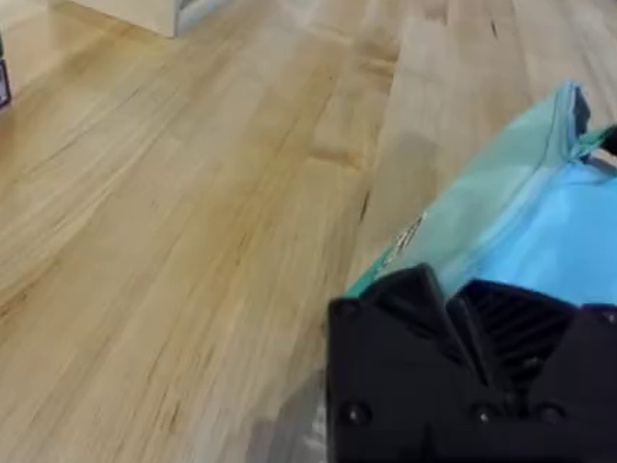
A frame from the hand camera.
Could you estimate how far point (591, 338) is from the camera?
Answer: Around 124 mm
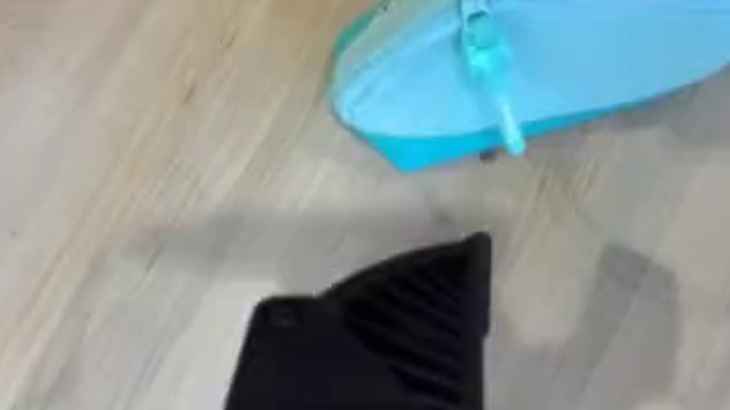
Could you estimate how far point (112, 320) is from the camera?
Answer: Around 405 mm
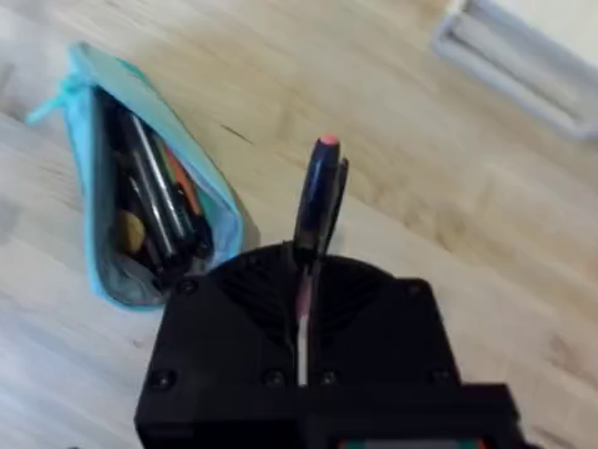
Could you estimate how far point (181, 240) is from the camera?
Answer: Around 387 mm
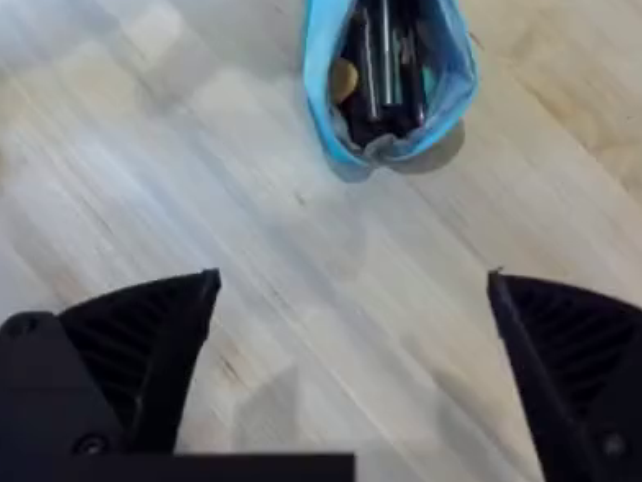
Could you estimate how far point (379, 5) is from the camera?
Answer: Around 479 mm
